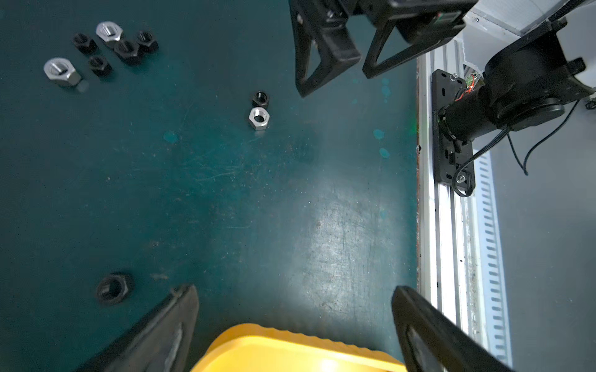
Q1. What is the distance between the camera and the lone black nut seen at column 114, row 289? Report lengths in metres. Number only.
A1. 0.192

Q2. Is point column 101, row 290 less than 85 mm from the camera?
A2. No.

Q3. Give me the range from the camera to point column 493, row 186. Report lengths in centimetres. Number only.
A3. 34.2

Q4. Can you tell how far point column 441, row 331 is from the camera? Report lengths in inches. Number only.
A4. 2.7

